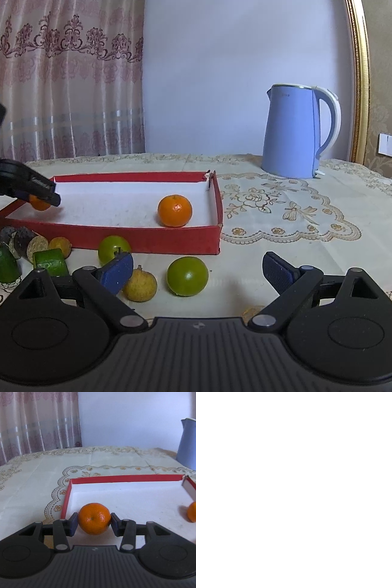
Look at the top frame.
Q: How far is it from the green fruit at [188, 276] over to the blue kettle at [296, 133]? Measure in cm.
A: 44.6
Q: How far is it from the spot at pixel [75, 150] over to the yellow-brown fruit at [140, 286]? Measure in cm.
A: 107.5
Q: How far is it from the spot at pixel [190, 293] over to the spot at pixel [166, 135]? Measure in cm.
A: 128.8
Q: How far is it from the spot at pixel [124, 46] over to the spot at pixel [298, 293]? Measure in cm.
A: 151.2
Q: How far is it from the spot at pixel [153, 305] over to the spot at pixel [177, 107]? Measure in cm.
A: 126.5
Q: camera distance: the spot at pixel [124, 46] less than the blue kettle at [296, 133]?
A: No
